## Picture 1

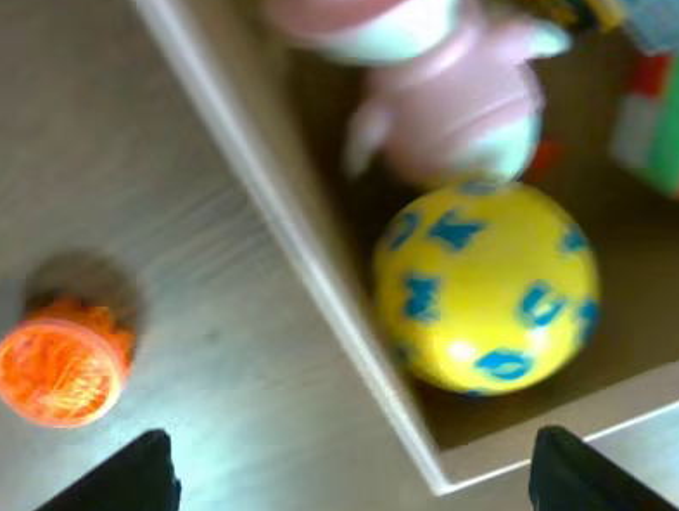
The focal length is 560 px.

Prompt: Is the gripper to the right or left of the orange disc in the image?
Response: right

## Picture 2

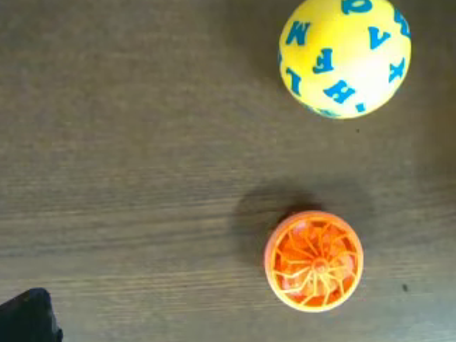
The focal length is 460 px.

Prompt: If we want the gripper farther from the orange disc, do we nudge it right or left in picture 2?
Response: left

